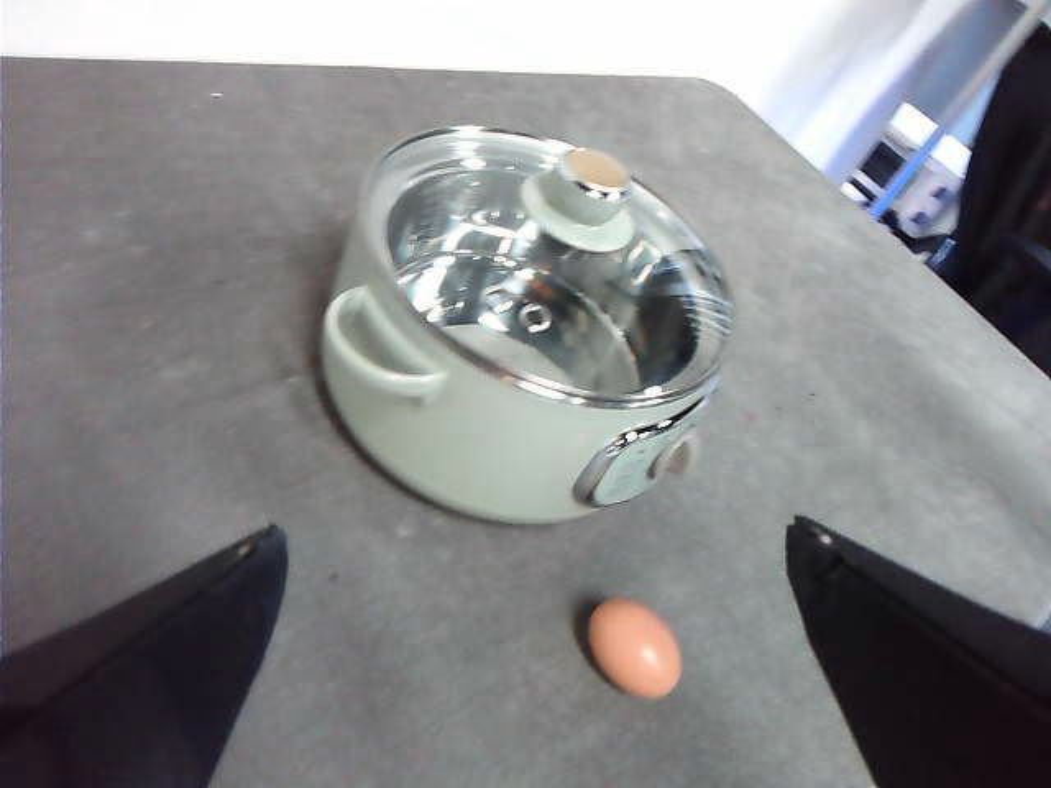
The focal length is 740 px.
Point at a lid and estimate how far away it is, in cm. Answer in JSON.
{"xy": [546, 311], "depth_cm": 55.2}
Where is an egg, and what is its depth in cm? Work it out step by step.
Position in the image: (633, 644)
Endpoints: (595, 609), (673, 687)
Size in the image = sqrt((673 - 595)^2 + (687 - 609)^2) = 110 px
Real size ≈ 5.9 cm
Depth = focal length * real size / size in the image = 740 * 5.9 / 110 = 39.7 cm
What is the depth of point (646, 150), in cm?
88.1
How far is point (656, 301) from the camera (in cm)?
52.6
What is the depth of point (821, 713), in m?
0.465
